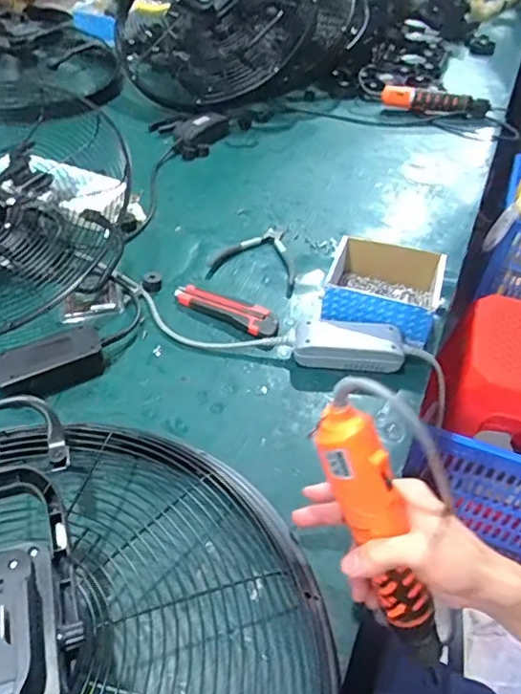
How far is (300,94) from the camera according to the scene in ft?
3.923

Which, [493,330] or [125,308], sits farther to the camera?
[493,330]

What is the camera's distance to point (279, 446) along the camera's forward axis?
555mm

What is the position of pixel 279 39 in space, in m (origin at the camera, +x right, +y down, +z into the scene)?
(0.037, -0.606, 1.075)

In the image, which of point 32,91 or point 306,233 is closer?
point 306,233

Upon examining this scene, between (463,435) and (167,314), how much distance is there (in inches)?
24.67

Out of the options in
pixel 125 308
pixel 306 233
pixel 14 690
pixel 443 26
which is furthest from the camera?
pixel 443 26

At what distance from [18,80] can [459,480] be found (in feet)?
4.036

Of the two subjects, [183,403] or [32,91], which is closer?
[183,403]

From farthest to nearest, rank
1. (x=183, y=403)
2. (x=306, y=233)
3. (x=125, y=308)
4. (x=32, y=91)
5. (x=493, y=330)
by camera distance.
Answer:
1. (x=32, y=91)
2. (x=493, y=330)
3. (x=306, y=233)
4. (x=125, y=308)
5. (x=183, y=403)

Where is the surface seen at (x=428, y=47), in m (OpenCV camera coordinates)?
(0.434, -0.774, 1.414)

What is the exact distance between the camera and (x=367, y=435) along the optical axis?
0.369 meters

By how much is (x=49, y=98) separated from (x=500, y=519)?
4.215 feet

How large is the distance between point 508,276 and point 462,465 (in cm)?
78.1

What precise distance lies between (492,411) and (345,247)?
0.483 meters

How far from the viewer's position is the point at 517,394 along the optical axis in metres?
0.940

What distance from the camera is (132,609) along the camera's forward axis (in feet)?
1.457

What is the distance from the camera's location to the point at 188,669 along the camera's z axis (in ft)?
1.346

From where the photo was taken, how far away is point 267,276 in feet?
2.436

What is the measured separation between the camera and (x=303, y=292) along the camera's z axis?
28.44 inches

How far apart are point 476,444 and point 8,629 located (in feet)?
2.736

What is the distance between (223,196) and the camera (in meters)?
0.891

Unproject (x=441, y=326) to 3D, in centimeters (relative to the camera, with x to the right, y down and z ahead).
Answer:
(22.7, -2.6, 68.3)
